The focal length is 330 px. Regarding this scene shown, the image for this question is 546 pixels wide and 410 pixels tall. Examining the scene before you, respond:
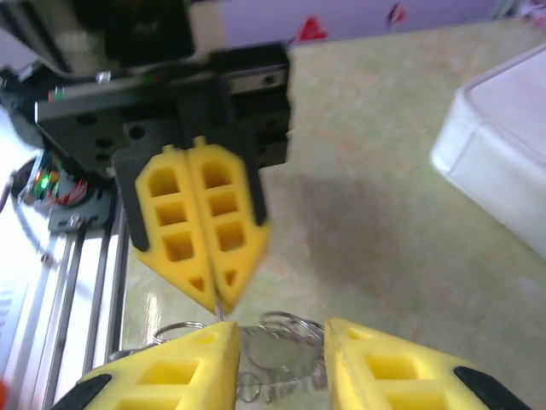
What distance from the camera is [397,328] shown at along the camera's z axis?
307 millimetres

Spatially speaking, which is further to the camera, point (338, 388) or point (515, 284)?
point (515, 284)

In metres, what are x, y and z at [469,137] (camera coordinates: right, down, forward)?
(0.205, -0.071, 0.348)

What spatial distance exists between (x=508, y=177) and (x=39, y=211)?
1.713 ft

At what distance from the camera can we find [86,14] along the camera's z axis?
0.087 metres

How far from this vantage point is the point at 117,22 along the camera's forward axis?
0.298ft

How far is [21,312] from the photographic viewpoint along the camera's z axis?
327mm

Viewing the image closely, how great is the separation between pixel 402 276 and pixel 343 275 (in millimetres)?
59

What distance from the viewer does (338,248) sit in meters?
0.357

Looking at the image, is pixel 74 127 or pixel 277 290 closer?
pixel 74 127

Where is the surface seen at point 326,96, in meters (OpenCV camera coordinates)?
(0.078, -0.166, 0.505)

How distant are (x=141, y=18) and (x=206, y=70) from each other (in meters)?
0.045

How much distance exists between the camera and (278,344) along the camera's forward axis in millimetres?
302

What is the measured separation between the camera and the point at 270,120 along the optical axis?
0.160 meters

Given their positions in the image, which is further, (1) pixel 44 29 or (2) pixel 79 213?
(2) pixel 79 213

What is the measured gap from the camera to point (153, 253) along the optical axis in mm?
118

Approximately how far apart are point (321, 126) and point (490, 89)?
0.662 feet
